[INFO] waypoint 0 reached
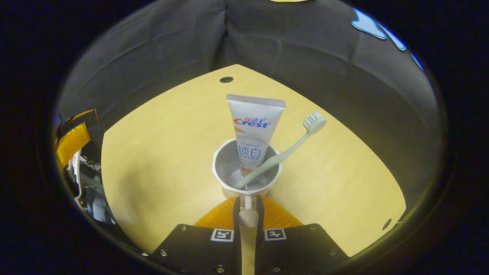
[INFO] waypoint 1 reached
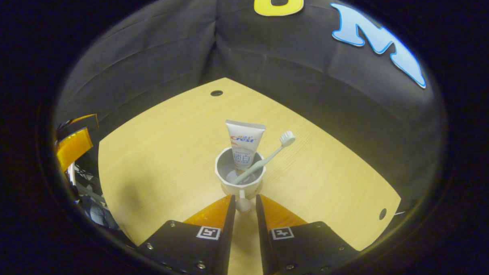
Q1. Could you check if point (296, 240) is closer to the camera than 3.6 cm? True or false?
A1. false

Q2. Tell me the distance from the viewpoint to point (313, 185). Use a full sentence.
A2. The range from the camera to point (313, 185) is 20.9 cm.

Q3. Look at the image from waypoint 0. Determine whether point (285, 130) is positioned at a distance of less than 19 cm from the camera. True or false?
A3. false

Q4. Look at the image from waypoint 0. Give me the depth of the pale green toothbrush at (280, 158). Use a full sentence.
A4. Looking through the camera, the pale green toothbrush at (280, 158) is about 12.2 cm away.

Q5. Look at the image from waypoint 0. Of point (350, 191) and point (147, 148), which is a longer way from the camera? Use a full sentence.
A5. Of the pair point (350, 191) and point (147, 148), the one farther out is point (147, 148).

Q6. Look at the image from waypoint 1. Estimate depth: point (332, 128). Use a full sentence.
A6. The camera sees point (332, 128) at a depth of 37.6 cm.

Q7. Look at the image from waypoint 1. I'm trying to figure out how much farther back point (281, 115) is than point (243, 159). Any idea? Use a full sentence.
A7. With point (243, 159) set to zero depth, point (281, 115) sits at 20.4 cm.

